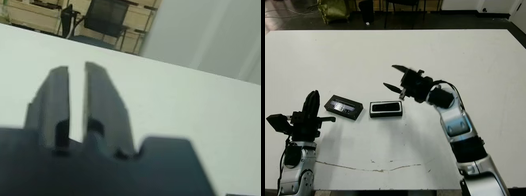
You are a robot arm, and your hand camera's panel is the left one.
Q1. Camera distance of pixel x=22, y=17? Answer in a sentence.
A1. From the viewpoint of this photo, pixel x=22, y=17 is 214.9 centimetres away.

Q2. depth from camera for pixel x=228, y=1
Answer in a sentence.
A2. The distance from the camera to pixel x=228, y=1 is 274.9 centimetres.

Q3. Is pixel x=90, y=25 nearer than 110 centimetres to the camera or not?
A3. no

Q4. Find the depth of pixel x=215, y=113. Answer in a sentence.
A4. From the lens, pixel x=215, y=113 is about 45.1 centimetres away.

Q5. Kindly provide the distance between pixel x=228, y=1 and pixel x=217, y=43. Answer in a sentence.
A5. The distance of pixel x=228, y=1 from pixel x=217, y=43 is about 44.9 centimetres.

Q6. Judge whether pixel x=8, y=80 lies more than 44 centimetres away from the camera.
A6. no

